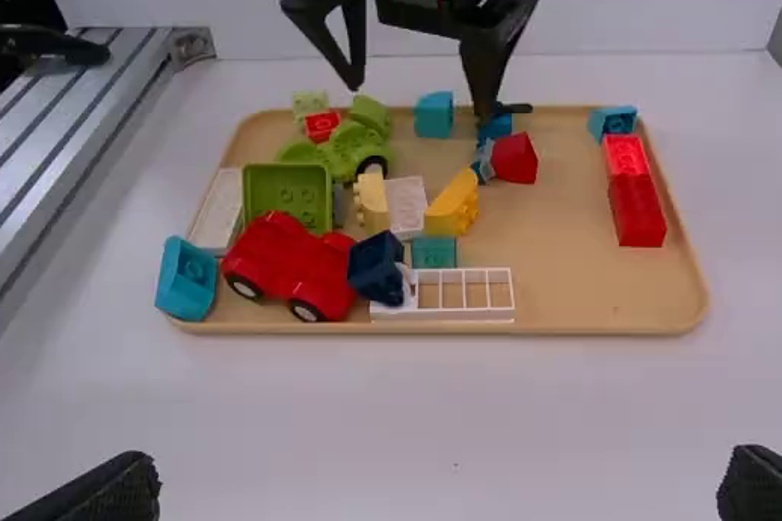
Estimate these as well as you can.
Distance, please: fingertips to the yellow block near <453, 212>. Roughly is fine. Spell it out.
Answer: Thirty-five centimetres.
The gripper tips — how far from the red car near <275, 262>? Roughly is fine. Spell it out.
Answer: Thirty-two centimetres.
